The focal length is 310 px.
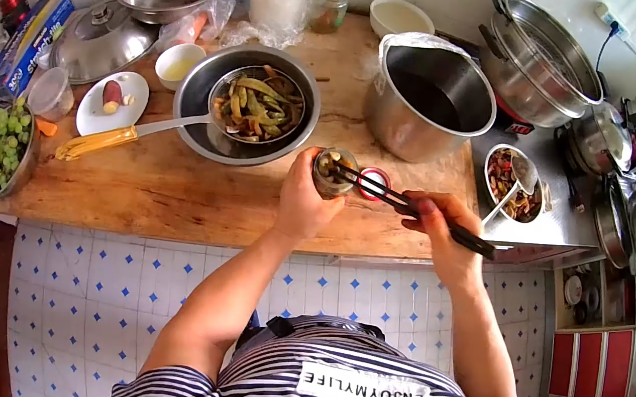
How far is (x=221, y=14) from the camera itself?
594 millimetres

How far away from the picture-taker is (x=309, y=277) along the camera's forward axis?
135.4 centimetres

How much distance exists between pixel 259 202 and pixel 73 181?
39.5 centimetres

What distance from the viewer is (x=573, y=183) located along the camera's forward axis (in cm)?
76.6

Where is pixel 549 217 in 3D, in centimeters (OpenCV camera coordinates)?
(64.7, 4.6, 68.6)

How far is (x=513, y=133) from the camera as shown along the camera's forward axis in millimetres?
769

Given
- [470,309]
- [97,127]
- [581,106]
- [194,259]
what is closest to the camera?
[470,309]

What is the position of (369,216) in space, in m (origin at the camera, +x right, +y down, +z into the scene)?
(0.093, 0.032, 0.555)

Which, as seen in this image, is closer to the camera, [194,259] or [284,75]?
[284,75]

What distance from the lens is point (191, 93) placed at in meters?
0.492

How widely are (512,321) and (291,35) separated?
1.781 m

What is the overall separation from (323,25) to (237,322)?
0.669 m

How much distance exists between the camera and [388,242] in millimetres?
550

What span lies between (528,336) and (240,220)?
5.837 feet

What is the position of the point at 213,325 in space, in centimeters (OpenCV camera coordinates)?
(-12.0, 14.5, 31.7)

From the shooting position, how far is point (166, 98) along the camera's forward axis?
1.847 feet

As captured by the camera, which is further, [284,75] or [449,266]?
[284,75]

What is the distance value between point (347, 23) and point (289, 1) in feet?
0.567

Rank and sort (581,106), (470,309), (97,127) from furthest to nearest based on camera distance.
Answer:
(581,106) → (97,127) → (470,309)

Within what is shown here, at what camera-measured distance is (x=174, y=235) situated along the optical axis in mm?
485

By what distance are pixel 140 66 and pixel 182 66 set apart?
0.441ft

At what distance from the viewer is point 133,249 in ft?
4.148
